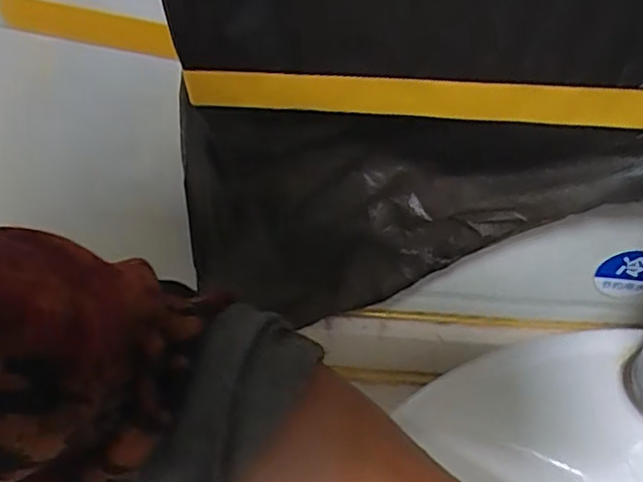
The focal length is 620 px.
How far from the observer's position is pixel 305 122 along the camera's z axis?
0.34 metres

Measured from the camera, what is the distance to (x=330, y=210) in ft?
1.30

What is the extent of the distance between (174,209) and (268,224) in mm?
75

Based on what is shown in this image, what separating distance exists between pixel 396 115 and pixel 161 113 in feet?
0.48

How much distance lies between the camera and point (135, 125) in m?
0.39

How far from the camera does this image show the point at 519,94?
0.923ft

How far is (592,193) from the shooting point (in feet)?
1.06

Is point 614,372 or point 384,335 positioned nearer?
point 614,372

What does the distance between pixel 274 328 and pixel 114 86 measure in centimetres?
18.0

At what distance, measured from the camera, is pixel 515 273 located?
43.6cm

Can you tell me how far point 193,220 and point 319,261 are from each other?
8.7 centimetres

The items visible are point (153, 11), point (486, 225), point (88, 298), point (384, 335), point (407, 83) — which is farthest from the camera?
point (384, 335)

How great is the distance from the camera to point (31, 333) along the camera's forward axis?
0.21 meters

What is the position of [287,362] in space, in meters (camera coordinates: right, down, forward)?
(-0.013, 0.050, 0.260)

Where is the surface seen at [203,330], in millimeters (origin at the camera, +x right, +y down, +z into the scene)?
(-46, 36, 255)

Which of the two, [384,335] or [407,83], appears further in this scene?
[384,335]

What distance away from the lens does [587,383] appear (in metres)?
0.34

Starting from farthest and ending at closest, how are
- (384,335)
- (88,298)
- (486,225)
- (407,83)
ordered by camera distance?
(384,335)
(486,225)
(407,83)
(88,298)

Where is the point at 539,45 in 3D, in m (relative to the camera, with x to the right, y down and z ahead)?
(0.104, -0.093, 0.287)

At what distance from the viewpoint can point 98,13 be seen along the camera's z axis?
1.086 feet

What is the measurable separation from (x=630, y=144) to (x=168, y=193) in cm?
29.4

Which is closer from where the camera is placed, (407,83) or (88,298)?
(88,298)

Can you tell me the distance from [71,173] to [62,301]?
0.22 meters
